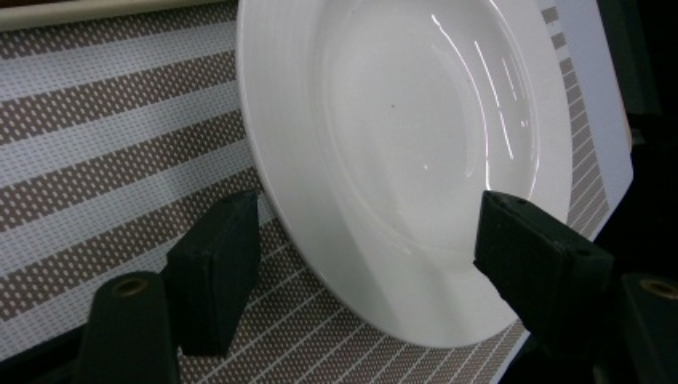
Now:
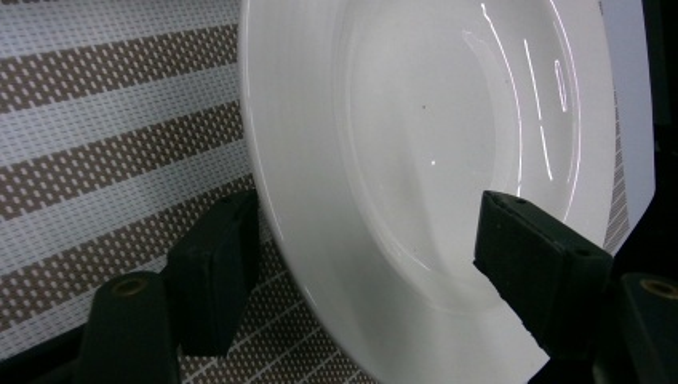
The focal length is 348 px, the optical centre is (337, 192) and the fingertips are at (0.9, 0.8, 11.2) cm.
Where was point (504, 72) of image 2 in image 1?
[463, 73]
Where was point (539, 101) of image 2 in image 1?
[497, 95]
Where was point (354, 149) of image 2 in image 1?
[335, 143]
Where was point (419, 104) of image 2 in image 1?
[389, 104]
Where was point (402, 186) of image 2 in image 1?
[380, 172]
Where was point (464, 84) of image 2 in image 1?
[427, 84]
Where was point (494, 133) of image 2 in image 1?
[460, 125]
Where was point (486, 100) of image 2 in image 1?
[449, 96]
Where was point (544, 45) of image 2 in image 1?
[492, 44]
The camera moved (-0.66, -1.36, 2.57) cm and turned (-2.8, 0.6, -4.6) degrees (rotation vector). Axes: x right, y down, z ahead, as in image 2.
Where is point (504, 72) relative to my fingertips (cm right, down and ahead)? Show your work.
Same point in image 1: (463, 73)
Lens distortion: small
With the camera's turn undone = (463, 73) rotated by (2.8, -0.6, 4.6) degrees = (471, 65)
Parallax in x = 471 - 504 = -33 px
Pixels from centre = 471 - 337 = 134 px
Depth = (focal length * move right - pixels from centre * move ahead) / parallax = (348 * (-0.66) - 134 * 2.57) / (-33) = (-229.68 - 344.38) / (-33) = -574.06 / (-33) = 17.4 cm
Right of the camera = (x - centre x) * depth / focal length = (504 - 337) * 17.4 / 348 = 8.3 cm
Down from the camera = (y - centre y) * depth / focal length = (72 - 192) * 17.4 / 348 = -6.0 cm
Offset = (right, down, depth) - fingertips = (8.3, -6.0, 17.4) - (0.9, 0.8, 11.2) = (7.4, -6.8, 6.2) cm
Between the fingers? no
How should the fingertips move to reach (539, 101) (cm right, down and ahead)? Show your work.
Same point in image 1: (497, 95)
Lens distortion: small
With the camera's turn undone = (497, 95) rotated by (2.8, -0.6, 4.6) degrees = (503, 90)
Parallax in x = 503 - 539 = -36 px
Pixels from centre = 503 - 337 = 166 px
Depth = (focal length * move right - pixels from centre * move ahead) / parallax = (348 * (-0.66) - 166 * 2.57) / (-36) = (-229.68 - 426.62) / (-36) = -656.3 / (-36) = 18.2 cm
Right of the camera = (x - centre x) * depth / focal length = (539 - 337) * 18.2 / 348 = 10.6 cm
Down from the camera = (y - centre y) * depth / focal length = (101 - 192) * 18.2 / 348 = -4.8 cm
Offset = (right, down, depth) - fingertips = (10.6, -4.8, 18.2) - (0.9, 0.8, 11.2) = (9.7, -5.6, 7.0) cm
Between the fingers? no
